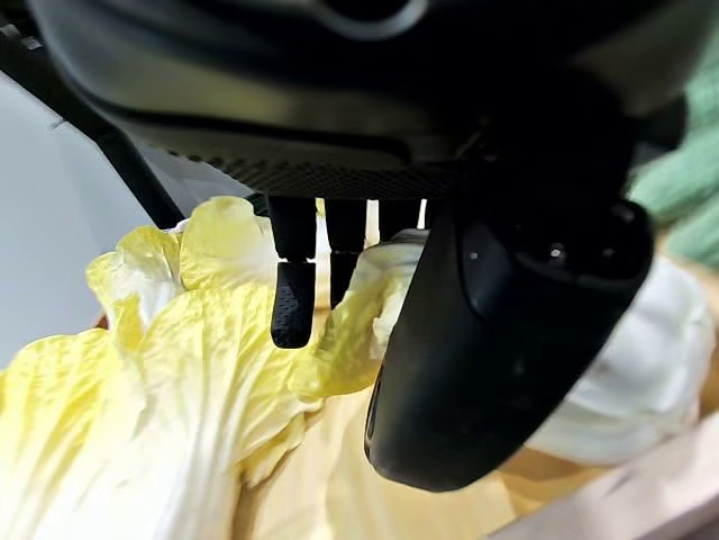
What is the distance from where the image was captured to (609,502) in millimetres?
93

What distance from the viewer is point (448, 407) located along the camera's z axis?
0.06 m

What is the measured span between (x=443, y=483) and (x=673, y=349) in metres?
0.07

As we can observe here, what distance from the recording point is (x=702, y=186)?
193 mm

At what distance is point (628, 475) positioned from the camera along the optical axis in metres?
0.09

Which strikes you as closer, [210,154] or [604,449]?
[210,154]

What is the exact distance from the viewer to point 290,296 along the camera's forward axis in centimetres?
13.3

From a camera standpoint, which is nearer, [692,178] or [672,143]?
[672,143]

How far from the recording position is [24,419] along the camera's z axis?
0.18 m

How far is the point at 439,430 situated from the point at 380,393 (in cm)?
2.1

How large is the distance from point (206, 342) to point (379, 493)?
124 mm

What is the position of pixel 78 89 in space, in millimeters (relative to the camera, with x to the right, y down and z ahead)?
(-43, -28, 49)

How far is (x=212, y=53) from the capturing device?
40 mm

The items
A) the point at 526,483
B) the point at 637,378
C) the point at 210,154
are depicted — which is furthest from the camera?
the point at 526,483

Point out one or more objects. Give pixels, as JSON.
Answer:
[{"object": "yellow-white napa cabbage", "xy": [169, 383]}]

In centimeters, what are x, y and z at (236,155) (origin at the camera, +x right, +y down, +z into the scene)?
(-2.5, -2.3, 6.1)

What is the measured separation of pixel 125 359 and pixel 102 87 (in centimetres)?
19.9

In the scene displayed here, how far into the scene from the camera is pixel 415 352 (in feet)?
0.23
